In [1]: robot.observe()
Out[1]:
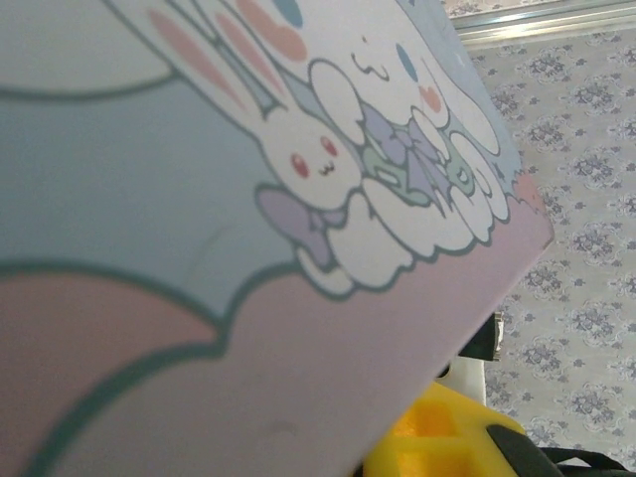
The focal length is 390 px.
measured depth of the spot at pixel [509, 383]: 58.0 cm.
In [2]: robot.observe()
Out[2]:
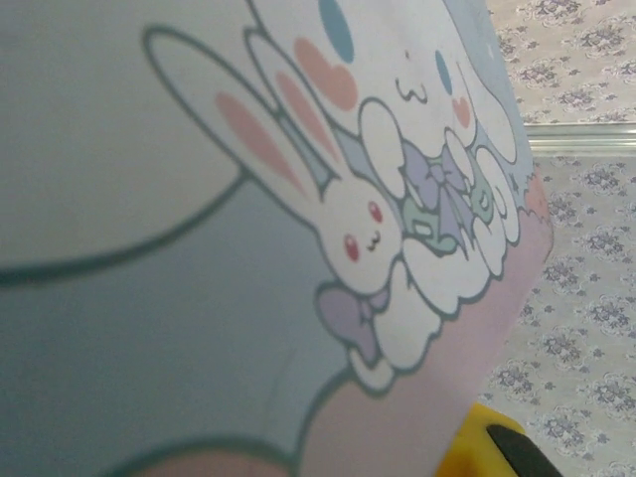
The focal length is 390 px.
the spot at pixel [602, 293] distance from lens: 59.9 cm.
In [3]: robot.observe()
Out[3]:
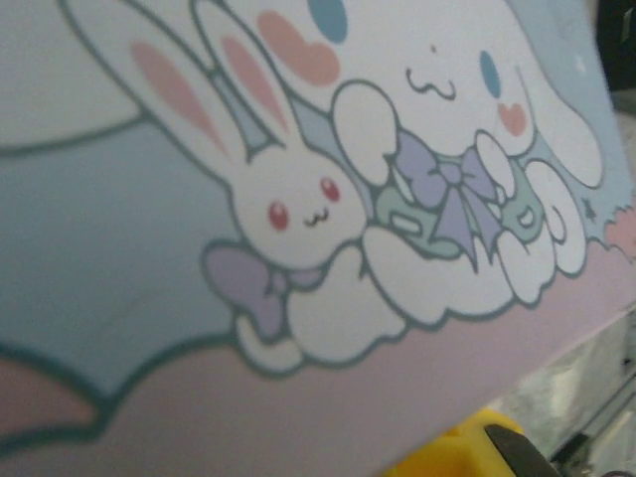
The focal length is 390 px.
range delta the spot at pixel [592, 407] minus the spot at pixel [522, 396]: 12.4 cm.
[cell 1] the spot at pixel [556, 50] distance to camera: 62.8 cm.
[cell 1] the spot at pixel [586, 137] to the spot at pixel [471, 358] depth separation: 41.2 cm.
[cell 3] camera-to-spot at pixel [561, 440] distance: 38.5 cm.
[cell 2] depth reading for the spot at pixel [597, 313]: 59.1 cm.
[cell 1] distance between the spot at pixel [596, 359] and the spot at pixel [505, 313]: 13.1 cm.
